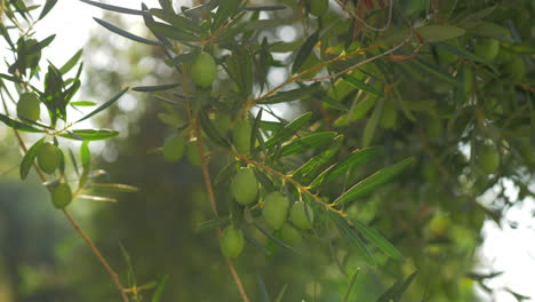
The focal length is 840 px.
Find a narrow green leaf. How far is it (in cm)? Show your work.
Location: (373, 182)
Opposite edges: (335, 204), (413, 158)
Size in pixels = sqrt((413 - 335)^2 + (204 - 158)^2) = 91 px
Actual size: about 5.8 cm
Distance from the camera = focal length * actual size / size in pixels = 840 * 5.8 / 91 = 53.5 cm
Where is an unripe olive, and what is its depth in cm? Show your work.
Location: (245, 187)
Opposite edges: (244, 205), (245, 168)
Size in pixels = sqrt((245 - 244)^2 + (205 - 168)^2) = 37 px
Actual size: about 2.2 cm
Distance from the camera = focal length * actual size / size in pixels = 840 * 2.2 / 37 = 49.9 cm
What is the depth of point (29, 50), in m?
0.557
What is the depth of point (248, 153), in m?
0.537
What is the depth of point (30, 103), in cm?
55.8
